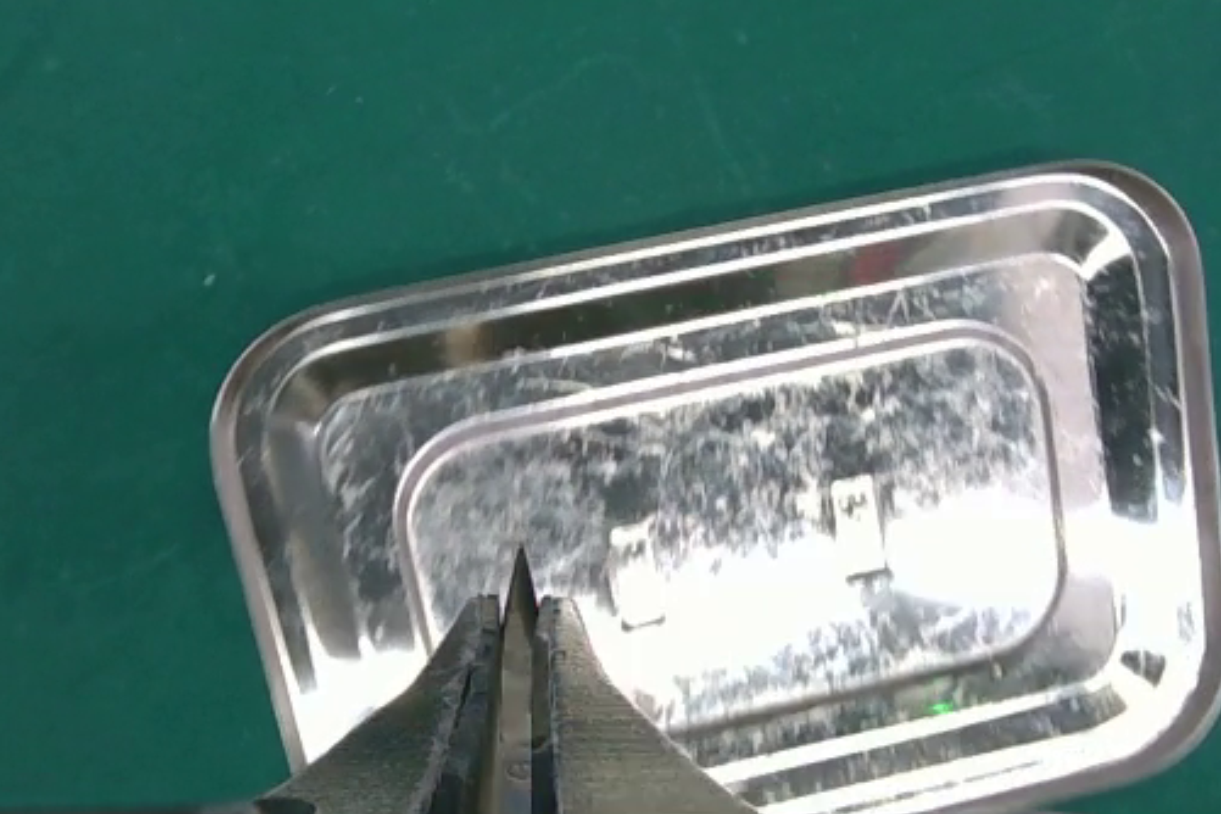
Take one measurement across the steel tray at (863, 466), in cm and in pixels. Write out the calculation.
True size ≈ 25.7 cm
Edges: (257, 623), (1214, 452)
Size in the image = √((1214 − 257)² + (623 − 452)²) = 972 px
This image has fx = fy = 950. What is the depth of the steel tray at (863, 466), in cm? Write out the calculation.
Depth = focal length × true size ÷ size in the image = 950 × 25.7 ÷ 972 = 25.1 cm
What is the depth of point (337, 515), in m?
0.236
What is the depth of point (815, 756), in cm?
25.8
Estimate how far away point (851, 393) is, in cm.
24.5
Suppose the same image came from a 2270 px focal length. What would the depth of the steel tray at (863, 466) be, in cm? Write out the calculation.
Depth = focal length × true size ÷ size in the image = 2270 × 25.7 ÷ 972 = 60.0 cm
